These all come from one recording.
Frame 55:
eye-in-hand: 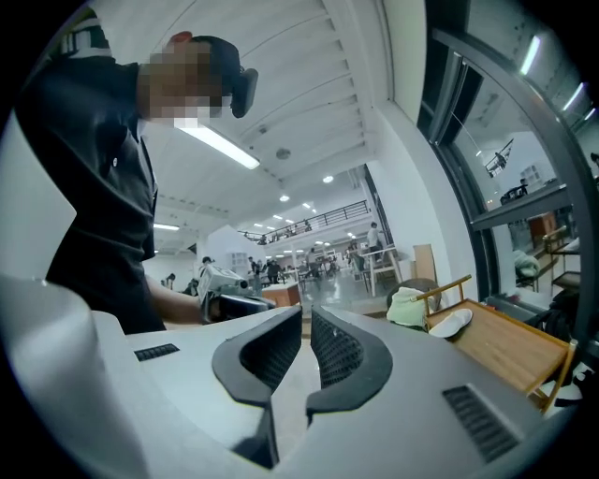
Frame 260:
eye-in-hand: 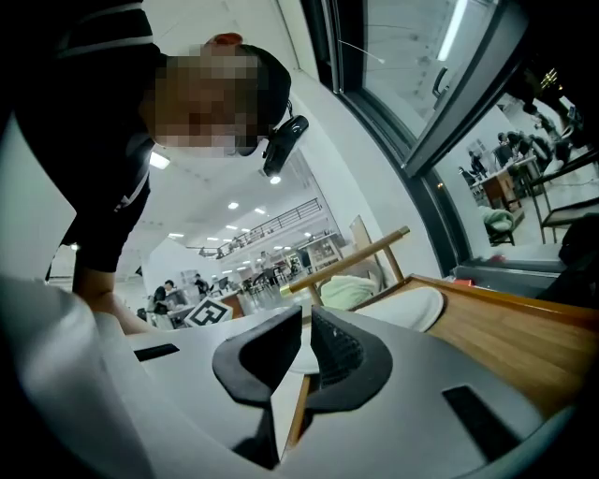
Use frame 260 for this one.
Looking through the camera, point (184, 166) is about 5.7 feet away.
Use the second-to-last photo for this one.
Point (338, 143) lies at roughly 6.9 feet from the camera.
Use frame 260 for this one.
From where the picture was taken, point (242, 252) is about 12.6 feet away.
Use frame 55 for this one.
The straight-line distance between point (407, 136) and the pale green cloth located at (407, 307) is 5.1 feet.
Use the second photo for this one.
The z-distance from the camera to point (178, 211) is 8.4 feet.
